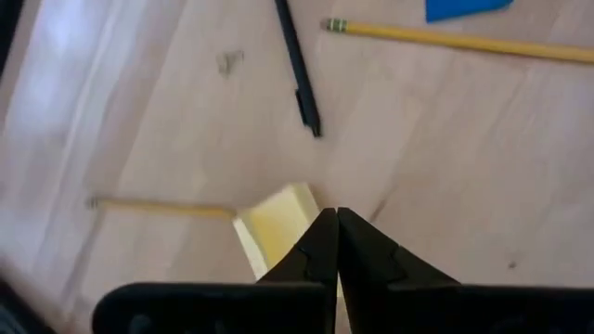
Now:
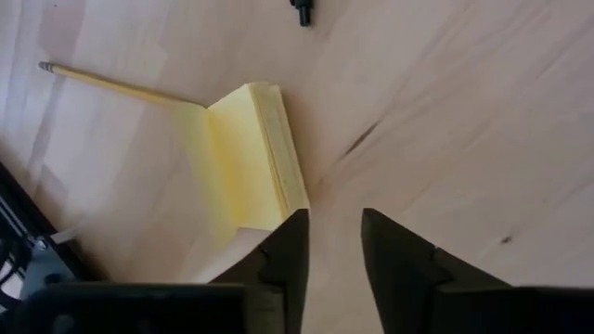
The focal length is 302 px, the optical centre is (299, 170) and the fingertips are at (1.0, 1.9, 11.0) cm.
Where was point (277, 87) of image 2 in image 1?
[306, 184]
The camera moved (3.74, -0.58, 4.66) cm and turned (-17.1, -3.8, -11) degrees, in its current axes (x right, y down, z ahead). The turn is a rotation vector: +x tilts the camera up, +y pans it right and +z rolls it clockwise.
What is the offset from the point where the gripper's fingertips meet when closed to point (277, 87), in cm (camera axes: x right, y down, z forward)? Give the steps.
In image 1: (306, 184)
Lens distortion: small
Corrected for the turn = (306, 184) rotated by (17.1, 3.8, 11) degrees = (333, 96)
Disparity in x = 333 - 277 = 56 px
Pixels from centre = 333 - 299 = 34 px
Depth = (focal length * move right - pixels from centre * move ahead) / disparity = (302 * 3.74 - 34 * 4.66) / 56 = (1129.48 - 158.44) / 56 = 971.04 / 56 = 17.3 cm
Right of the camera = (x - centre x) * depth / focal length = (277 - 299) * 17.3 / 302 = -1.3 cm
Down from the camera = (y - centre y) * depth / focal length = (87 - 170) * 17.3 / 302 = -4.8 cm
Offset = (right, down, depth) - fingertips = (-1.3, -4.8, 17.3) - (1.0, 1.9, 11.0) = (-2.3, -6.7, 6.3) cm
Would closing now pinch that exact spot? no
